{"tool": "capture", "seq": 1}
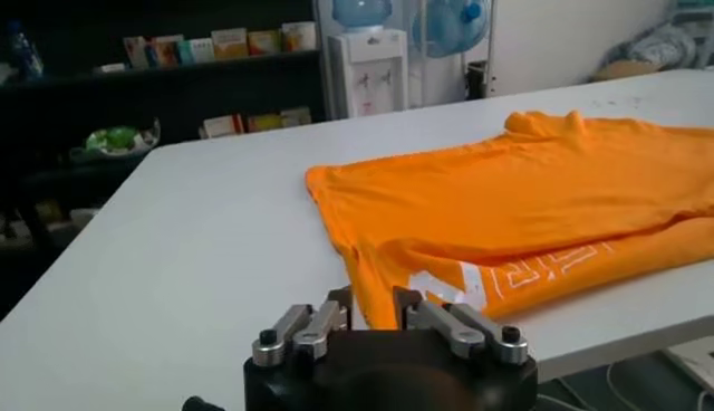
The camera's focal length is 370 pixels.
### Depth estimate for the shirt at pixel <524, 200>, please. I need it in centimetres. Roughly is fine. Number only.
40

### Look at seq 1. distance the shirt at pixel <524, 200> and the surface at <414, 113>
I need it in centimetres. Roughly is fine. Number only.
39

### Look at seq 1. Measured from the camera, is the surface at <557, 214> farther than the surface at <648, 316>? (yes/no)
Yes

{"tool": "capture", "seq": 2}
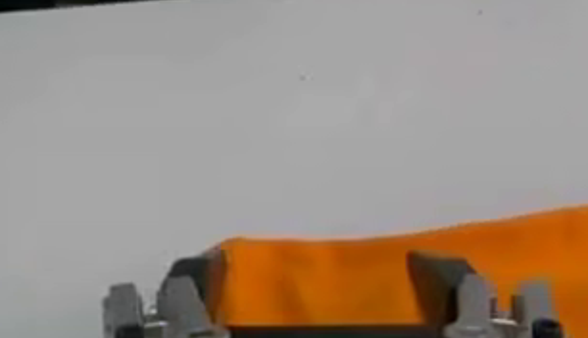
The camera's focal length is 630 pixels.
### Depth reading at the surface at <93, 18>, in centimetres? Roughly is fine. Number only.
41

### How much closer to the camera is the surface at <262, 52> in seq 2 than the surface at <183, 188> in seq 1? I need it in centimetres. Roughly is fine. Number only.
16

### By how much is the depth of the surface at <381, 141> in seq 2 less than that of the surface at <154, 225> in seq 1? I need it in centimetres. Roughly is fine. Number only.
13

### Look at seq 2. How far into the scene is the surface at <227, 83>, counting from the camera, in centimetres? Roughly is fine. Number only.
35

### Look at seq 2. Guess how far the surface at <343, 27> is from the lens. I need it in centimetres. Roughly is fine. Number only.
39

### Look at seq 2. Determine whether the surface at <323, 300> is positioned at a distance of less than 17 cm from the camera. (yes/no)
No

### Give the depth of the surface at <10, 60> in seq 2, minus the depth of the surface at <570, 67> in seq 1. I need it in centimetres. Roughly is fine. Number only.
-186

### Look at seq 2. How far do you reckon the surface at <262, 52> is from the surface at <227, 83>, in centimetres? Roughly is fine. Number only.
4

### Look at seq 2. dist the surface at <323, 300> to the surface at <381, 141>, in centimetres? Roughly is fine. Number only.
10

